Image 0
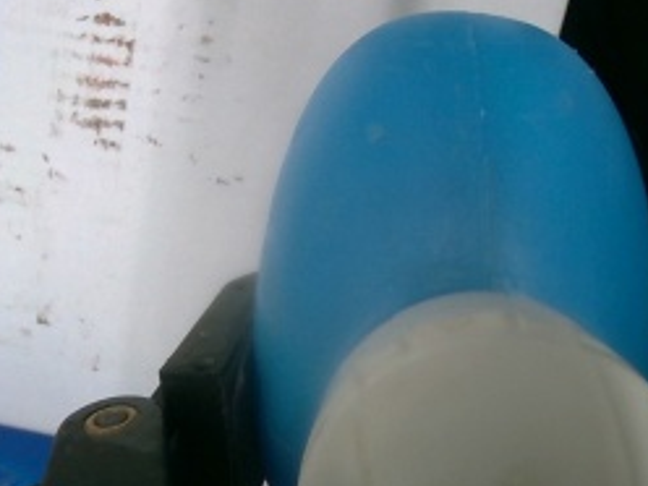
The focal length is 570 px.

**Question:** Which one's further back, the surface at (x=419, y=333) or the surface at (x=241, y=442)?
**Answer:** the surface at (x=241, y=442)

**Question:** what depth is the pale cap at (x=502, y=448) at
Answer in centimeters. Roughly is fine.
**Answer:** 5 centimeters

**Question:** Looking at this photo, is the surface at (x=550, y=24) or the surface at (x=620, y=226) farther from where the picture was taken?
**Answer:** the surface at (x=550, y=24)

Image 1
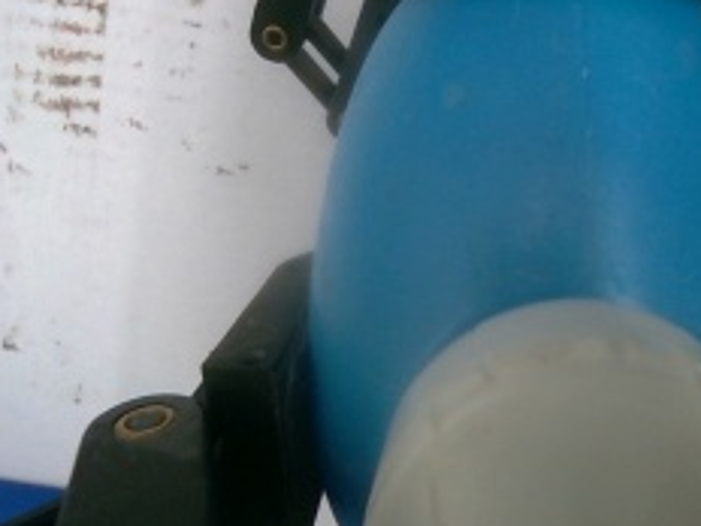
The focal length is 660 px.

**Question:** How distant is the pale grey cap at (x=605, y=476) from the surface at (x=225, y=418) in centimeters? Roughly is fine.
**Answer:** 4 centimeters

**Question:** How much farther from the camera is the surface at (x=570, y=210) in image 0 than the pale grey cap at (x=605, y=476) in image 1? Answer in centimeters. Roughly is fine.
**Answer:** 2 centimeters

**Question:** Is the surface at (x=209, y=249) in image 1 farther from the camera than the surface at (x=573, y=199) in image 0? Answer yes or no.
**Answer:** yes

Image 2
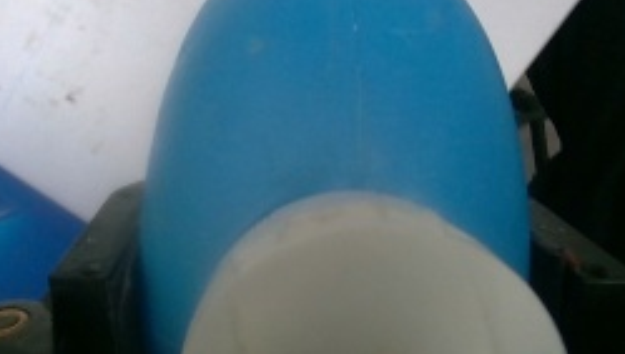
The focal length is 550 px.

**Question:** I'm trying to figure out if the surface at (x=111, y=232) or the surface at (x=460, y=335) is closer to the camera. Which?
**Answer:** the surface at (x=460, y=335)

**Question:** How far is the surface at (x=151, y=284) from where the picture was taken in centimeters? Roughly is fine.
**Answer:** 8 centimeters

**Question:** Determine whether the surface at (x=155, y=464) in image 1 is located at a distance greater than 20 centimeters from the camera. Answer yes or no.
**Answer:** no

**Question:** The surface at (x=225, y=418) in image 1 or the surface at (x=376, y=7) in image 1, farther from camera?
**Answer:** the surface at (x=376, y=7) in image 1

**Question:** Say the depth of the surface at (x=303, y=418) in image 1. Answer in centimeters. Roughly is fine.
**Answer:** 8 centimeters

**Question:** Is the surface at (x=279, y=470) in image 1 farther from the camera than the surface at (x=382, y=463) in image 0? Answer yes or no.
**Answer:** yes

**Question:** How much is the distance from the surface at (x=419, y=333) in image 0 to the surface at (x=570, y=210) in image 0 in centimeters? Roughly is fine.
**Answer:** 3 centimeters

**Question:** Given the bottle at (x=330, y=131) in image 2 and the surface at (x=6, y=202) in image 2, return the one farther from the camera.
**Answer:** the surface at (x=6, y=202) in image 2

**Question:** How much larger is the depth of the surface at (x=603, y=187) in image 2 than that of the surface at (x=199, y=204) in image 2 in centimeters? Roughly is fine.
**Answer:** 41 centimeters

